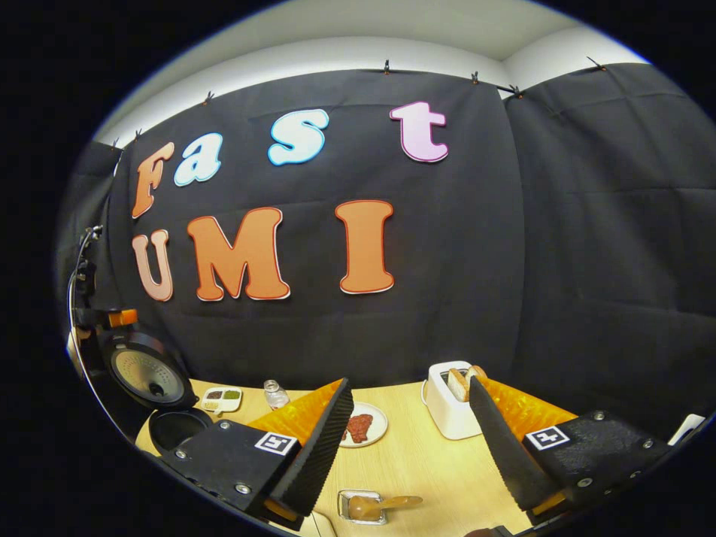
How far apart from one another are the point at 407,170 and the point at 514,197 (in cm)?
40.3

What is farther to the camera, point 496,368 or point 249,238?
point 496,368

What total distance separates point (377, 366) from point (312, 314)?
305 millimetres

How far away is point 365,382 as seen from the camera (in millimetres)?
780

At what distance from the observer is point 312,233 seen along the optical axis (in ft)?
2.293

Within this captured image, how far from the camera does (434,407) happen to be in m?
0.490

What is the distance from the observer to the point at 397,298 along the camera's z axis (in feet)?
2.410

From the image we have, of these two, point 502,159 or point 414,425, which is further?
point 502,159

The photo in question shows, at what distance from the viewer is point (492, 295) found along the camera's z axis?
731 mm

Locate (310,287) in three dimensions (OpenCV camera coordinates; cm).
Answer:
(-14.5, 6.5, 72.5)

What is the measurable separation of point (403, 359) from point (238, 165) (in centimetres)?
93.4

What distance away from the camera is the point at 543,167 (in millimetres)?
579

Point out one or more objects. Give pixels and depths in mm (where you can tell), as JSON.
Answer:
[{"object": "divided dish", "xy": [220, 398]}, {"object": "open rice cooker", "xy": [148, 389]}, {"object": "table", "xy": [441, 464]}, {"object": "chopstick holder", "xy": [448, 401], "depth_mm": 406}]

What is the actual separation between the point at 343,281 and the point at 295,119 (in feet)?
2.085

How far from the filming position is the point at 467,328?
749mm

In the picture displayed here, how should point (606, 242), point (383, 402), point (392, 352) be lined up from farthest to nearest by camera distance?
point (392, 352)
point (383, 402)
point (606, 242)

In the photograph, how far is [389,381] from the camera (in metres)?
0.782

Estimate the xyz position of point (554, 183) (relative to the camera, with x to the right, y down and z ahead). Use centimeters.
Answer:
(62.7, -33.4, 54.6)
